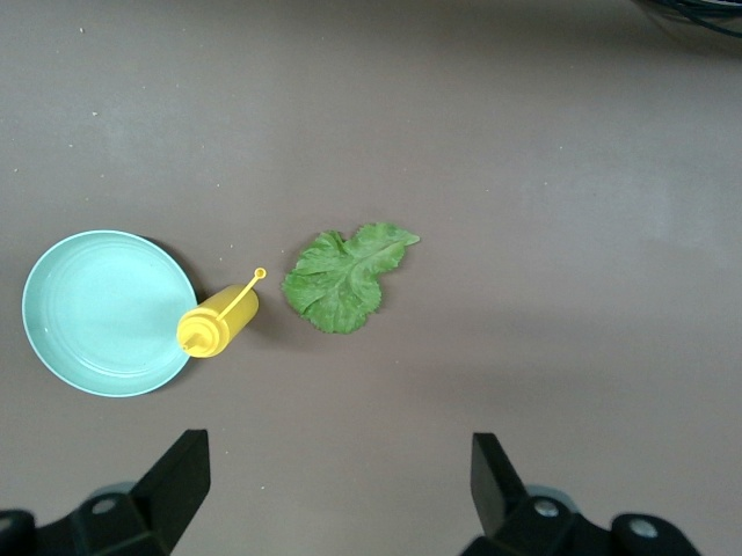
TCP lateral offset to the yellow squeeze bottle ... 13.2 centimeters left
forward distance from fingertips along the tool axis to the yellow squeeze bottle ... 23.5 centimeters
